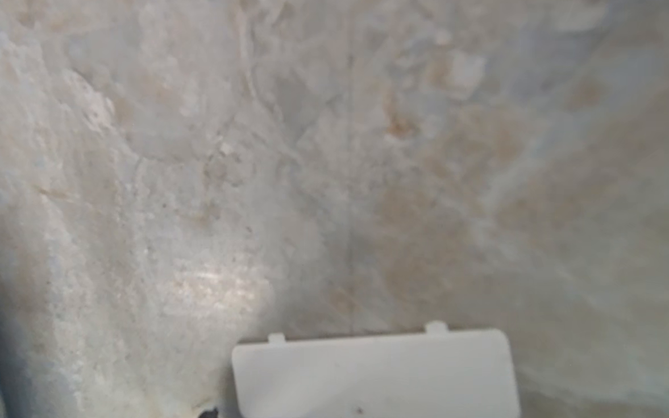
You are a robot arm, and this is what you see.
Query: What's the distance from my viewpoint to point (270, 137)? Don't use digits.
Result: eight centimetres
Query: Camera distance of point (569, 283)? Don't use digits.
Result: eight centimetres
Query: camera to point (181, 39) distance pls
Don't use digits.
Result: seven centimetres
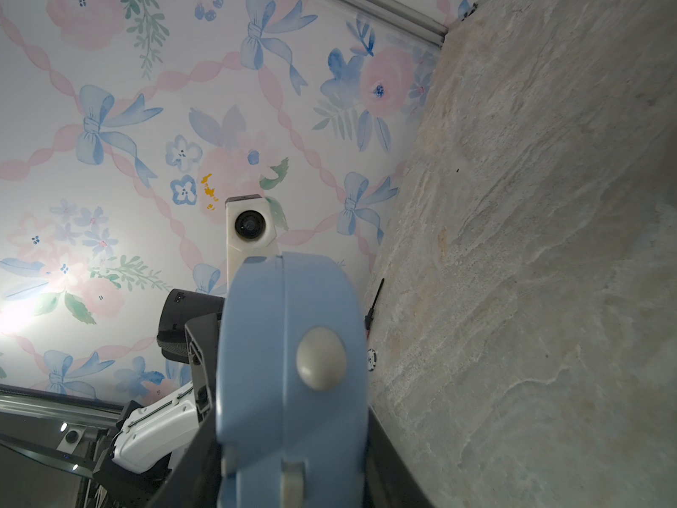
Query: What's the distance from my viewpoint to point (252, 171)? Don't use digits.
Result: sixty-three centimetres
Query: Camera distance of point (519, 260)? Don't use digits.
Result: thirty-six centimetres
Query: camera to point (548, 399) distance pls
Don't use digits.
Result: thirty centimetres
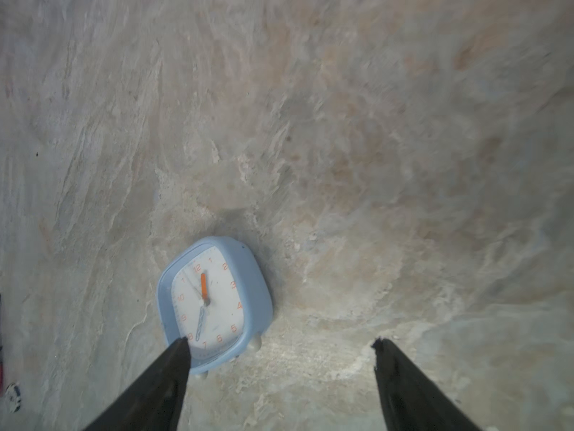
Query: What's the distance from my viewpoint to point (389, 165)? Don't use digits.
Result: nineteen centimetres
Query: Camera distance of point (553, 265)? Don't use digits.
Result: fifteen centimetres
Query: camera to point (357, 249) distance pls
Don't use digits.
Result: twenty centimetres
